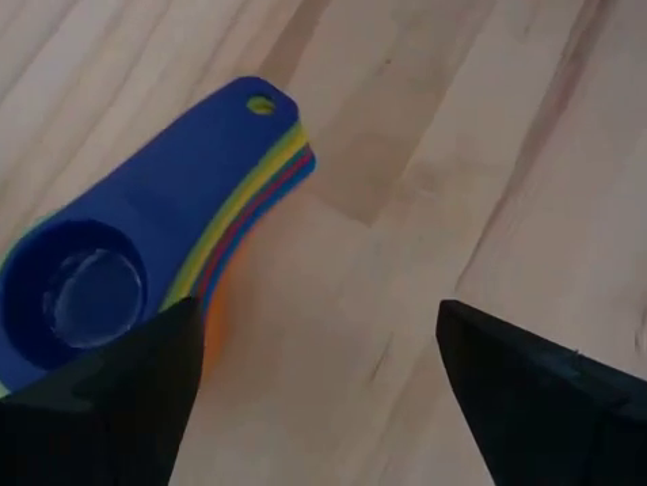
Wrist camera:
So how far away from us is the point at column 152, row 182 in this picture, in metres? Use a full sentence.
The camera is separated from the point at column 152, row 182 by 0.143 m.

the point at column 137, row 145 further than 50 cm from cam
No.

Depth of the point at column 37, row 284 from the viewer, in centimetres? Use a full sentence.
The z-distance from the camera to the point at column 37, row 284 is 14.2 cm.

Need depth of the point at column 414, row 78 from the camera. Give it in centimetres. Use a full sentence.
From the lens, the point at column 414, row 78 is about 23.3 cm away.

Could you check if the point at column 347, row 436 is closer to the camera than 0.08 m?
No.

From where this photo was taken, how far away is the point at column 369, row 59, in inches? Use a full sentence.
From where the picture was taken, the point at column 369, row 59 is about 9.2 in away.

